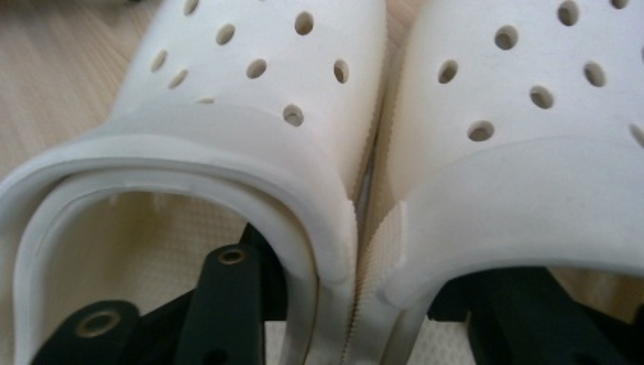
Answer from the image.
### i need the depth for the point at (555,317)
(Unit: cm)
5.2 cm

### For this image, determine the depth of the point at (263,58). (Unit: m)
0.091 m

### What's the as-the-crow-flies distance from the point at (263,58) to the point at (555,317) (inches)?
3.4 in

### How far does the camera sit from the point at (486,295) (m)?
0.060 m

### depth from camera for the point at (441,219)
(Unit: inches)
2.5 in

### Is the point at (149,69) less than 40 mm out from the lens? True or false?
false

